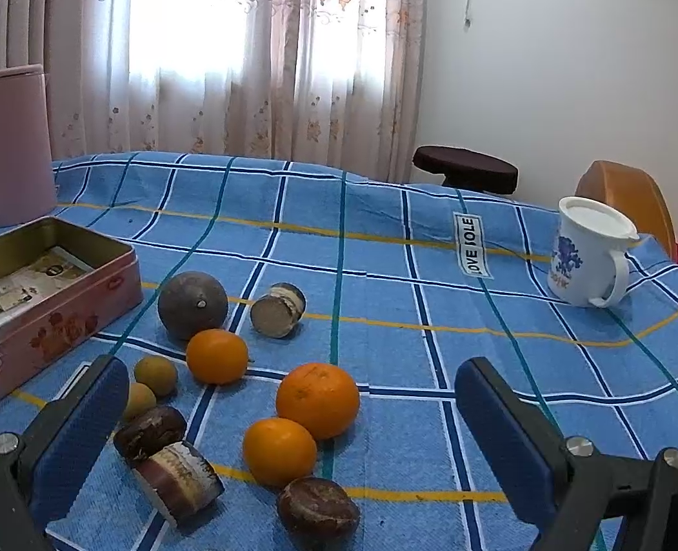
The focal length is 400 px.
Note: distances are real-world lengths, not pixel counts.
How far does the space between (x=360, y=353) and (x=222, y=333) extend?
0.102m

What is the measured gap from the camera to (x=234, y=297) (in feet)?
1.078

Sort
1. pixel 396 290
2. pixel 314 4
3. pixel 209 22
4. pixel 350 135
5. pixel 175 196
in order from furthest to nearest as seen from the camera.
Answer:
pixel 350 135 > pixel 314 4 > pixel 209 22 > pixel 175 196 > pixel 396 290

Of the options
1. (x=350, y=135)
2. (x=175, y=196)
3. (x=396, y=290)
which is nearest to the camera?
(x=396, y=290)

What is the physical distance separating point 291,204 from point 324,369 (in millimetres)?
292

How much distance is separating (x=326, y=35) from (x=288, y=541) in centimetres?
190.9

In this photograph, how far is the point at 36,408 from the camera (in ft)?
0.600

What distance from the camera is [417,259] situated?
0.435 meters

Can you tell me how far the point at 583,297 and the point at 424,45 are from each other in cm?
247.2

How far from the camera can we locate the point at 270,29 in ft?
4.170

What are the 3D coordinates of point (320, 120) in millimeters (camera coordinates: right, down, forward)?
(-78, -729, 1776)

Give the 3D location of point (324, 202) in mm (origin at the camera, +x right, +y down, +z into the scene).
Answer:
(-17, -88, 473)

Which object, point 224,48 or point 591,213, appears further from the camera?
point 224,48

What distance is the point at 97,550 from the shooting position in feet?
0.405

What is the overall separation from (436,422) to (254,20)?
150.2cm

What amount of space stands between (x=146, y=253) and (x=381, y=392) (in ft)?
0.915

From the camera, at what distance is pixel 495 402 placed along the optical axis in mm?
90

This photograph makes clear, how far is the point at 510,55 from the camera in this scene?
2.038 meters

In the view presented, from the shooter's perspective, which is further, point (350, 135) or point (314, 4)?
point (350, 135)

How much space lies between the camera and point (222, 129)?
136.9cm

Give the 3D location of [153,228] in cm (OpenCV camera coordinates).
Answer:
(-22.0, -5.5, 43.5)

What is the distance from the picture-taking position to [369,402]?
0.244m

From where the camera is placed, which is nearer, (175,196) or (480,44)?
(175,196)
